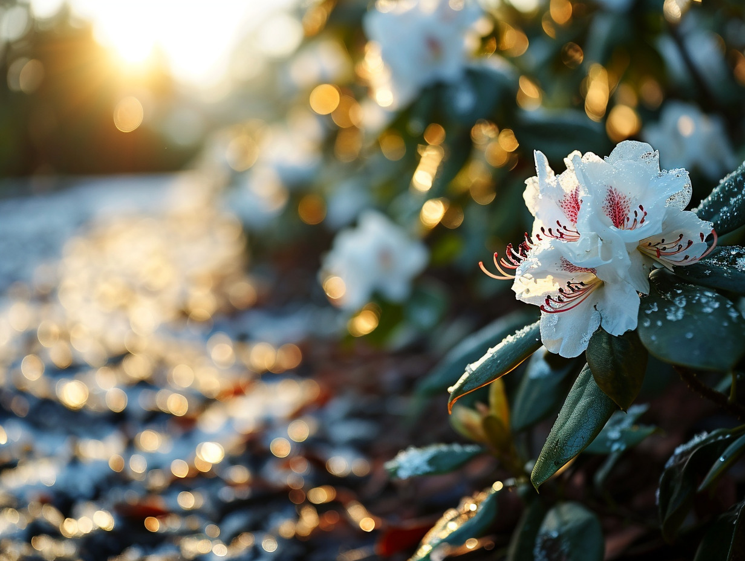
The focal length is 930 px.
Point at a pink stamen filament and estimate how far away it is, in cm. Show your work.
Pixel: (677, 249)
Opposite edges: (642, 250), (715, 246)
Span in the image = √((715 − 642)² + (250 − 246)²) = 73 px
Real span ≈ 3.8 cm
Depth = focal length × real span / span in the image = 930 × 3.8 / 73 = 48.4 cm
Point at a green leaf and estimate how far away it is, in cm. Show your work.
Pixel: (574, 426)
Opposite edges: (535, 487), (597, 387)
Span in the image = √((597 − 535)² + (487 − 387)²) = 118 px
Real span ≈ 6.1 cm
Depth = focal length × real span / span in the image = 930 × 6.1 / 118 = 48.1 cm
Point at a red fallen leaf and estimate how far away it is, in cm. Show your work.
Pixel: (402, 535)
Opposite edges: (375, 549), (436, 519)
Span in the image = √((436 − 375)² + (549 − 519)²) = 68 px
Real span ≈ 5.2 cm
Depth = focal length × real span / span in the image = 930 × 5.2 / 68 = 71.1 cm
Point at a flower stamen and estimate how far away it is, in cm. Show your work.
Pixel: (570, 295)
Opposite edges: (542, 311), (600, 280)
Span in the image = √((600 − 542)² + (311 − 280)²) = 66 px
Real span ≈ 3.5 cm
Depth = focal length × real span / span in the image = 930 × 3.5 / 66 = 49.3 cm
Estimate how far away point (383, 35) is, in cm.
87.0
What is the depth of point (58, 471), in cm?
87.6
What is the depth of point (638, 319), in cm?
46.6
